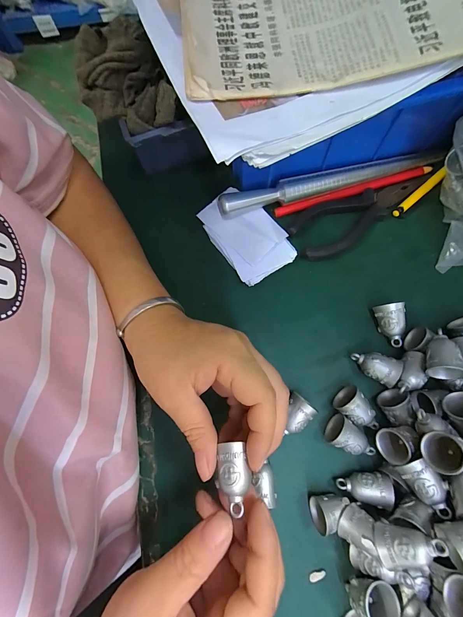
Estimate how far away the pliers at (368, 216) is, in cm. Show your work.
Opposite edges: (287, 229), (419, 185)
Real size across the line of sight ≈ 13.7 cm
Size in pixels = sqrt((419 - 287)^2 + (229 - 185)^2) = 139 px
Focal length ≈ 280 px
Depth = focal length * real size / size in pixels = 280 * 13.7 / 139 = 27.6 cm
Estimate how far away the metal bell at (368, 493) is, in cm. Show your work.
Opposite edges: (335, 480), (395, 500)
Real size across the line of sight ≈ 4.9 cm
Size in pixels = sqrt((395 - 335)^2 + (500 - 480)^2) = 63 px
Depth = focal length * real size / size in pixels = 280 * 4.9 / 63 = 21.8 cm
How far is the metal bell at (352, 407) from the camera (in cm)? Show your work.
Opposite edges: (335, 395), (378, 427)
Real size across the line of sight ≈ 4.4 cm
Size in pixels = sqrt((378 - 335)^2 + (427 - 395)^2) = 54 px
Depth = focal length * real size / size in pixels = 280 * 4.4 / 54 = 22.8 cm
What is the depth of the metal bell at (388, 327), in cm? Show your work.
Opposite edges: (395, 302), (395, 348)
Real size across the line of sight ≈ 4.0 cm
Size in pixels = 348 - 302 = 46 px
Depth = focal length * real size / size in pixels = 280 * 4.0 / 46 = 24.3 cm
